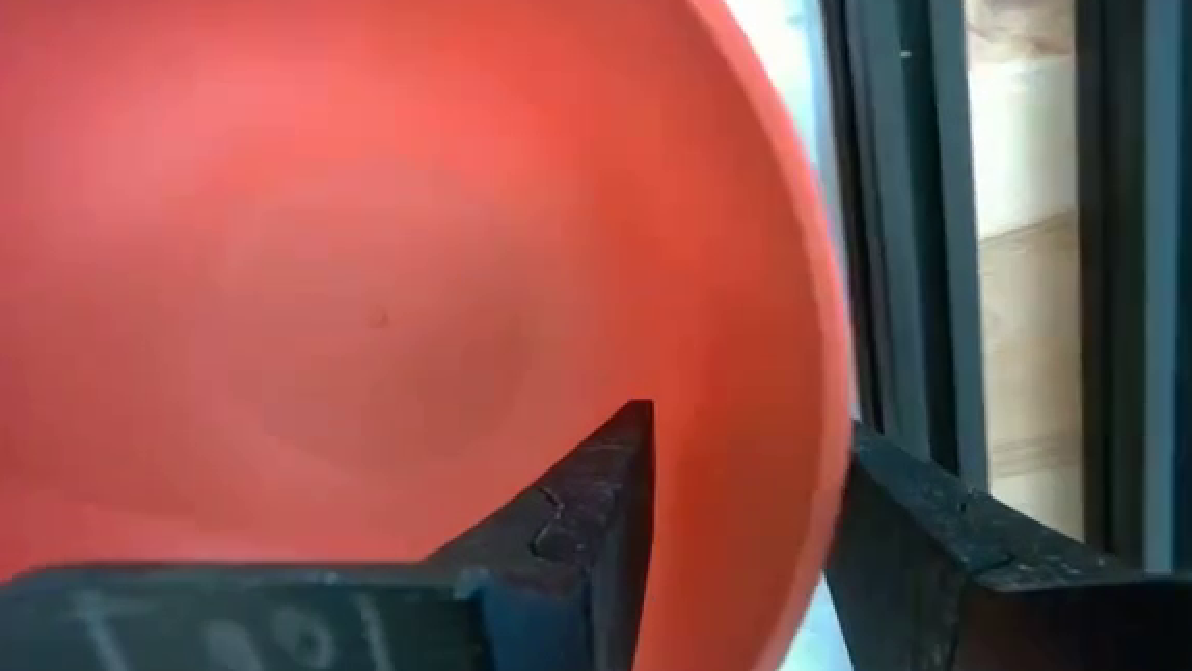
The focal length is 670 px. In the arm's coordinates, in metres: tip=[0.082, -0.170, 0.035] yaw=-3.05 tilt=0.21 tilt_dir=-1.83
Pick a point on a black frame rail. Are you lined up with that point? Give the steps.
Black frame rail: pixel (910, 188)
Where the gripper would land: (733, 426)
Error right in the image ≈ 0.049 m
Error up in the image ≈ 0.039 m
Image right, in the arm's axes = (cos(yaw), sin(yaw)) = (cos(-3.05), sin(-3.05)) = (-0.996, -0.091)
Image up, in the arm's axes = (-sin(yaw), cos(yaw)) = (0.091, -0.996)
Move = error right * image right + error up * image up = 0.049 * (-0.996, -0.091) + 0.039 * (0.091, -0.996) = (-0.045, -0.043) m
Goal = tip + move = (0.082, -0.170) + (-0.045, -0.043) = (0.037, -0.213) m
Length of the move = sqrt((-0.045)^2 + (-0.043)^2) = 0.062 m
Lined up (within 0.02 m)? 0.062 >= 0.02, so no
